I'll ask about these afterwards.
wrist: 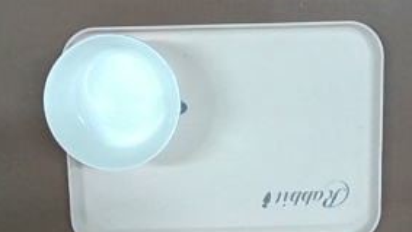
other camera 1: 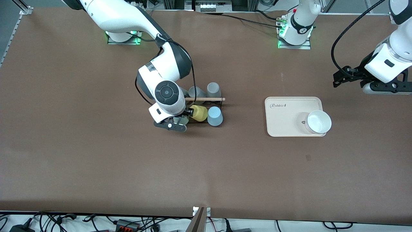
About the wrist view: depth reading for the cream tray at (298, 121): 551 mm
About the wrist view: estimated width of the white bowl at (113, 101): 118 mm
